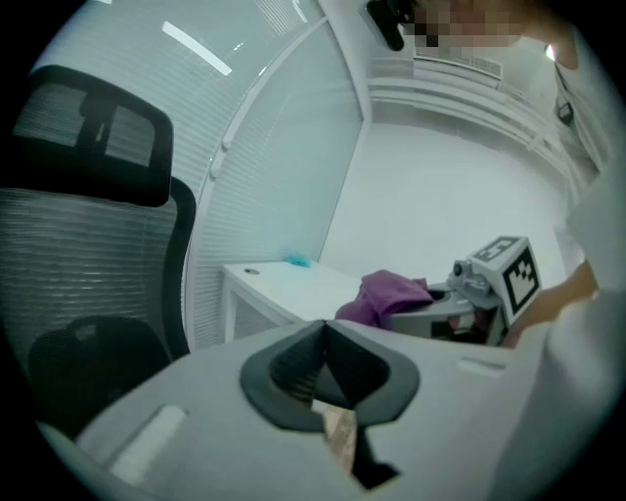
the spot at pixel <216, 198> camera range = 18.8 inches
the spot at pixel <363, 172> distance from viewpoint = 57.7 inches
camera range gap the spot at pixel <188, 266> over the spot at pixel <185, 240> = 5.8 inches
